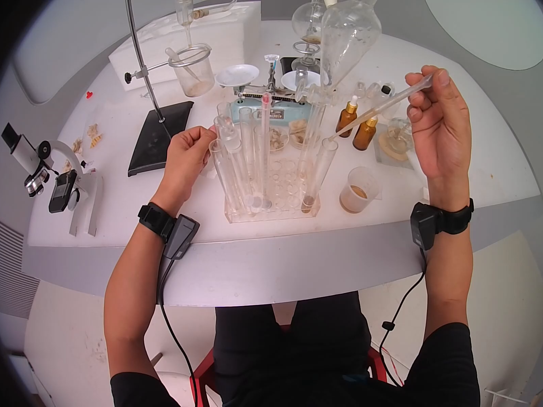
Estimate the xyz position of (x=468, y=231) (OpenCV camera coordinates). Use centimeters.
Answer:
(28.4, 3.9, 19.9)

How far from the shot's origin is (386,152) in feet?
1.258

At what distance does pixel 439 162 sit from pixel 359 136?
0.203m

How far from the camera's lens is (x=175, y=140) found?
1.012 feet

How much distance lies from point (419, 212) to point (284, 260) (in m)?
0.203

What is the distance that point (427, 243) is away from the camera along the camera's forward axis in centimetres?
22.3

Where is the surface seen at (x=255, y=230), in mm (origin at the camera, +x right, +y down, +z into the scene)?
(-26, 43, 328)

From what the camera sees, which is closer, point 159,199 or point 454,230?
point 454,230

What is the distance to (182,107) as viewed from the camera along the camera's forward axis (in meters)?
0.437

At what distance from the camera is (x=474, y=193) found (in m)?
0.335

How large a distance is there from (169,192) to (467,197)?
0.409 m

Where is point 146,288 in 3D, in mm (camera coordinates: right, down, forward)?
(-194, 125, 258)

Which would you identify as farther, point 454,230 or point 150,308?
point 150,308

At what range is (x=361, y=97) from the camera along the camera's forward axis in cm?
45.5

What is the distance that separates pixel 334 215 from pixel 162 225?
0.895 ft

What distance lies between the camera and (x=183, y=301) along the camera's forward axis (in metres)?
0.285

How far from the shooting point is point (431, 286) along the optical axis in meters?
0.267

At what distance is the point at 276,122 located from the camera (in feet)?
1.311

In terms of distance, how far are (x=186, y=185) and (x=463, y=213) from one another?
1.300 ft

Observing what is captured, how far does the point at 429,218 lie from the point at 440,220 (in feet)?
0.102
